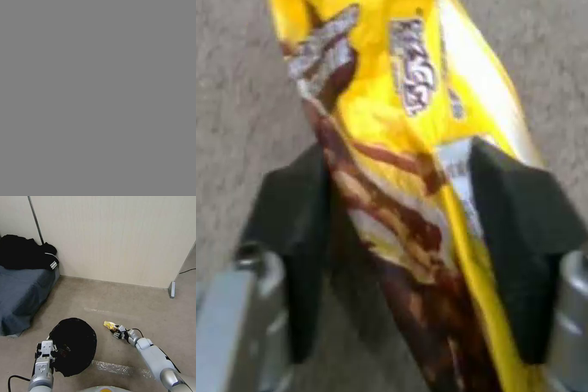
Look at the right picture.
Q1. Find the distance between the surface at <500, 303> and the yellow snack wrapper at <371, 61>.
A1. around 6.3 centimetres

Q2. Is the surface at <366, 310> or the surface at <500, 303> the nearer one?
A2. the surface at <500, 303>

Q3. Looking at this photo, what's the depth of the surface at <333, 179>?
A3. around 11.6 centimetres

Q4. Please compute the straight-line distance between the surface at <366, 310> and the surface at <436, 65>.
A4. around 5.8 centimetres

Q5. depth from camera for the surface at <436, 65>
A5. around 12.3 centimetres

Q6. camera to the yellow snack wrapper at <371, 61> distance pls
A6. around 12.4 centimetres

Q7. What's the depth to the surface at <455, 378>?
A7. around 10.4 centimetres

